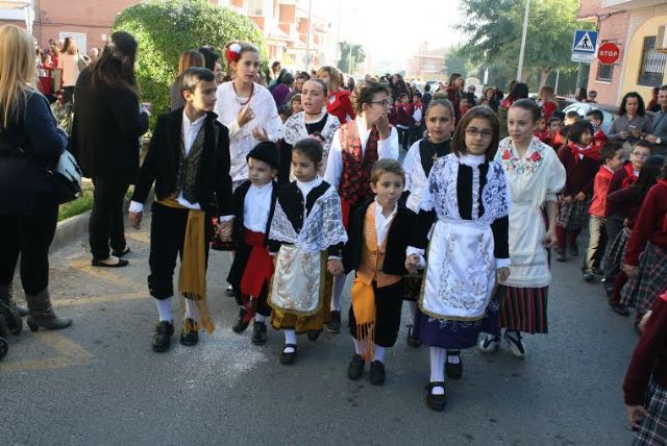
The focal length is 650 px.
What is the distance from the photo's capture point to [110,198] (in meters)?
5.80

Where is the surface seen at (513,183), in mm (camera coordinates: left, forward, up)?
(-1270, 4562, 276)

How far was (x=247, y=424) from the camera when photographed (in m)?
3.57

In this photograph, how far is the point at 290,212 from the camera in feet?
14.3

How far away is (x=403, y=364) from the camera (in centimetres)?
452

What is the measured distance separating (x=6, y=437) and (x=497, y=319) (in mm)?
2909

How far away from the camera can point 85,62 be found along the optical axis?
40.7 ft

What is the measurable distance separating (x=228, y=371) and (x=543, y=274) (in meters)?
2.27

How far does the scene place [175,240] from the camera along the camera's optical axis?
172 inches

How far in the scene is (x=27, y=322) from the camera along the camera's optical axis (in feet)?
15.1

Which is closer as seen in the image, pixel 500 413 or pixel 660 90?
pixel 500 413

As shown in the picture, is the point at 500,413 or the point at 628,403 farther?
the point at 500,413

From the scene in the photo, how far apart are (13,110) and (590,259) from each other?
5.73 m

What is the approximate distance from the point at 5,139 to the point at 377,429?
9.43 feet

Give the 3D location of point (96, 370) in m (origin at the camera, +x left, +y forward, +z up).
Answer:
(1.50, 4.08, -0.93)

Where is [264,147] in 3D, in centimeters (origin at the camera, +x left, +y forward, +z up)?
(49, 461, 54)

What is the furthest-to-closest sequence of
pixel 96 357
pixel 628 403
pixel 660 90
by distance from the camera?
pixel 660 90, pixel 96 357, pixel 628 403

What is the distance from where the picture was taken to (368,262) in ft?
13.8

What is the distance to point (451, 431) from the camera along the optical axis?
12.0 ft

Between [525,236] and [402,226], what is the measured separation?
3.24ft

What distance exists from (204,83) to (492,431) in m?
2.79

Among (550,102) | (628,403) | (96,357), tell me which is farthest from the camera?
(550,102)
